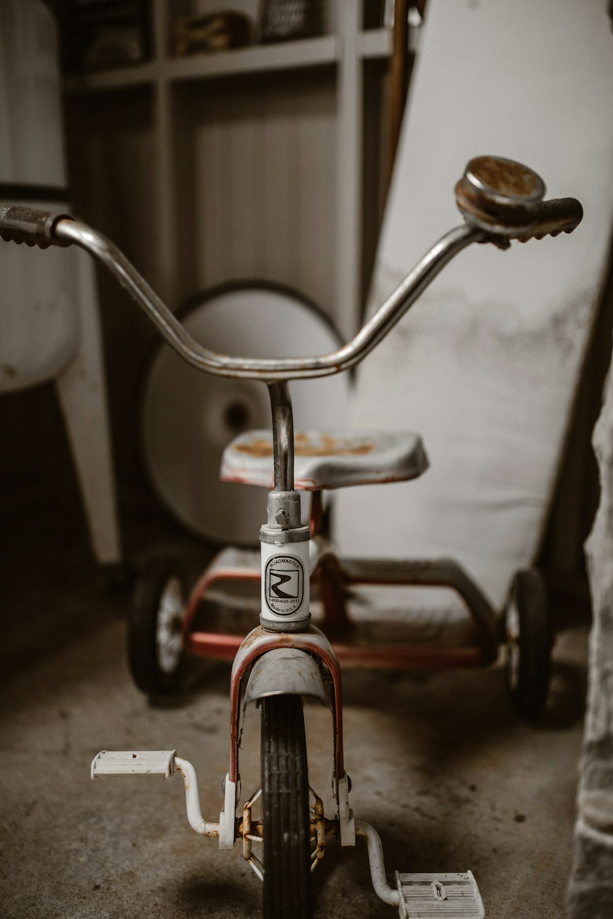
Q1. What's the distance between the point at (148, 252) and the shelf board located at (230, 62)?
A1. 465mm

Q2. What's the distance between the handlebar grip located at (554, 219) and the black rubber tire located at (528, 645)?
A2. 573mm

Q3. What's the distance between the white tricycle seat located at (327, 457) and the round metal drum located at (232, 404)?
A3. 784mm

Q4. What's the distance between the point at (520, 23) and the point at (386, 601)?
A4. 853mm

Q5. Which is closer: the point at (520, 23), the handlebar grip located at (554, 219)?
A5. the handlebar grip located at (554, 219)

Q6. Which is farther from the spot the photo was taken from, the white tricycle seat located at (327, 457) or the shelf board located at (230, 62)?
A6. the shelf board

